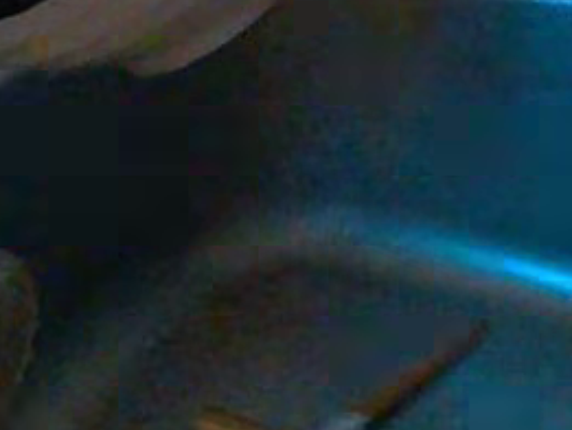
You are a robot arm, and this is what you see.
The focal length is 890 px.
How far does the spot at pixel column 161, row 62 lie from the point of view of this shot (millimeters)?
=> 287
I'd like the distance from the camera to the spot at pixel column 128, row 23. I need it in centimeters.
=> 25.2
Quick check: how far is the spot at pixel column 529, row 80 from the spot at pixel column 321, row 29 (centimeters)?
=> 11.4
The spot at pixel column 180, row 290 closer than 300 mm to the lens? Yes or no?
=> No.
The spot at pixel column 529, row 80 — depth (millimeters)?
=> 454
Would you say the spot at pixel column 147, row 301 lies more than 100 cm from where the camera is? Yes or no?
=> No.
